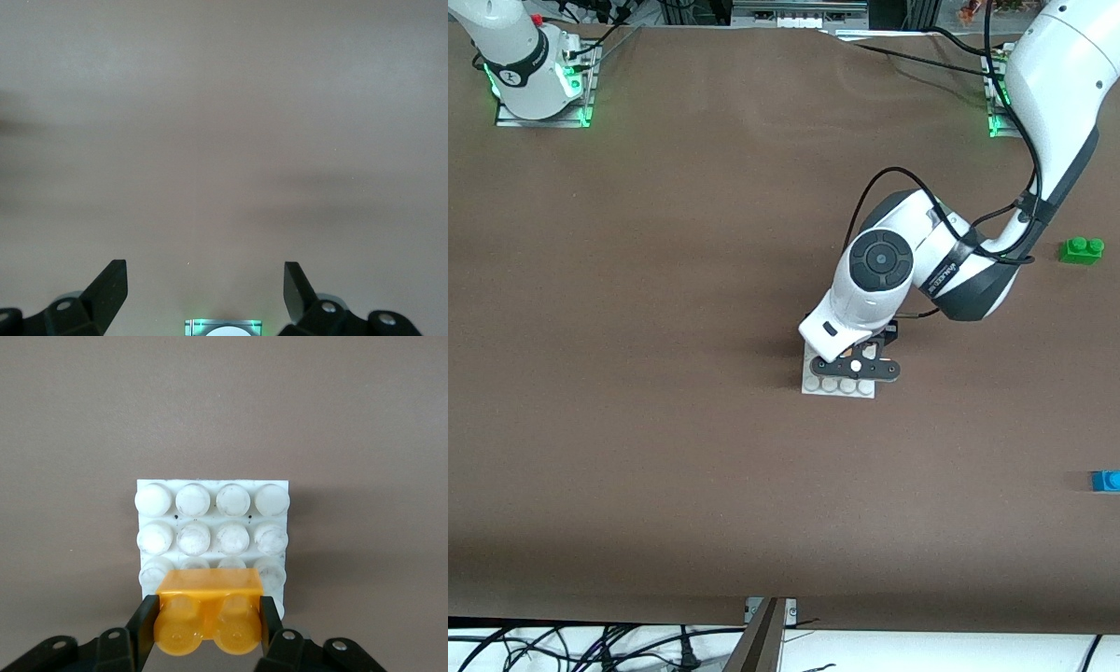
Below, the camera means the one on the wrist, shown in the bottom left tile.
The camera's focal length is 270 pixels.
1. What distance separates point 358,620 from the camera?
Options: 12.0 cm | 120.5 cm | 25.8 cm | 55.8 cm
25.8 cm
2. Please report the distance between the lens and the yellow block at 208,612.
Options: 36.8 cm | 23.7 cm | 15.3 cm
15.3 cm
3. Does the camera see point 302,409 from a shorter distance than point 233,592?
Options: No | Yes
No
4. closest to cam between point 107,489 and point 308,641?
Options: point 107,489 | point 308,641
point 308,641
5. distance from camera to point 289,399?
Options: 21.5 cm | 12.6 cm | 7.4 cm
21.5 cm
